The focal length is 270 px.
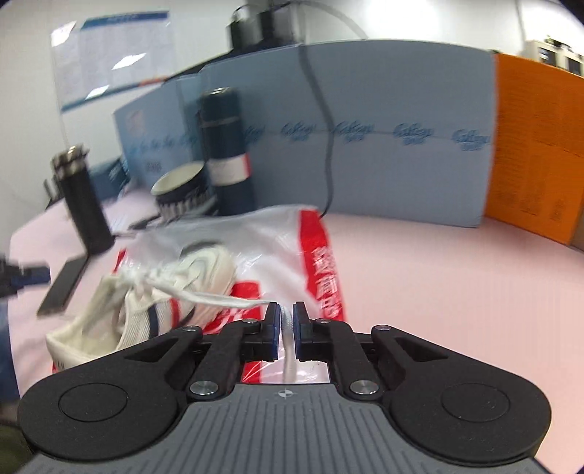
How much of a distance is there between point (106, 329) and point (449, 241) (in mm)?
448

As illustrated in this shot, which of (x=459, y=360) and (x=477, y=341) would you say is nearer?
(x=459, y=360)

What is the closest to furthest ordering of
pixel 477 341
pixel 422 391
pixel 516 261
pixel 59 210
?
pixel 422 391
pixel 477 341
pixel 516 261
pixel 59 210

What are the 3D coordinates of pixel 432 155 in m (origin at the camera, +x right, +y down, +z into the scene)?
(0.217, -0.129, 0.340)

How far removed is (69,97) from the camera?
1.418m

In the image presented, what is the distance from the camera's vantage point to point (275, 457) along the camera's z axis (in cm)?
3.8

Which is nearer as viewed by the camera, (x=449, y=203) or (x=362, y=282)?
(x=362, y=282)

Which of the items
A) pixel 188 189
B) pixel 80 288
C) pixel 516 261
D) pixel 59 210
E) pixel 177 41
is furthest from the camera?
pixel 177 41

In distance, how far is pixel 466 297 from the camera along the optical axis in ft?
0.846

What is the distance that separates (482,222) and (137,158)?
921 mm

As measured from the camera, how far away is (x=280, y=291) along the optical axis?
0.308 metres

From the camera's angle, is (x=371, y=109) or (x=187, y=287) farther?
(x=371, y=109)

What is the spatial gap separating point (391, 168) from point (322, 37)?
14.162ft

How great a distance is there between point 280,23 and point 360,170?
1.024 feet

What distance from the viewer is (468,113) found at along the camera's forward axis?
28.2 centimetres

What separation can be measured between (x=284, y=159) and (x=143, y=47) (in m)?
2.502

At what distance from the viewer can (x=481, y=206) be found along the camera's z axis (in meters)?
0.343

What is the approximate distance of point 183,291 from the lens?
0.233m

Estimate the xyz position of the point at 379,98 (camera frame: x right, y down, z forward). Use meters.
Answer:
(0.136, -0.206, 0.329)

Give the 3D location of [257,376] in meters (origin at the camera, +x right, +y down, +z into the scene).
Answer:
(-0.022, 0.111, 0.209)

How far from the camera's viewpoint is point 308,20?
3.255 metres

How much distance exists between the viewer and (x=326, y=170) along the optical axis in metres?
0.424

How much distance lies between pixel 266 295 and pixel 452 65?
0.393m
